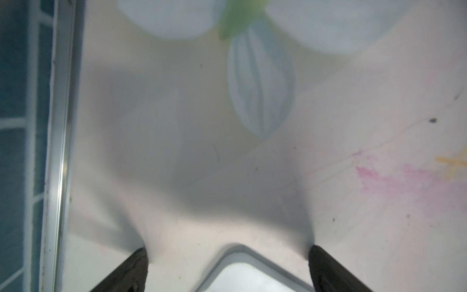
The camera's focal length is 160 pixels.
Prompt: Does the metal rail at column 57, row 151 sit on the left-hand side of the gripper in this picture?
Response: Yes

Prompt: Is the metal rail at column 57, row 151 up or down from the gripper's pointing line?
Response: It's up.

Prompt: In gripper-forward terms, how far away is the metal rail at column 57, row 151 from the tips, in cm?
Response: Roughly 0.8 cm ahead of the tips.

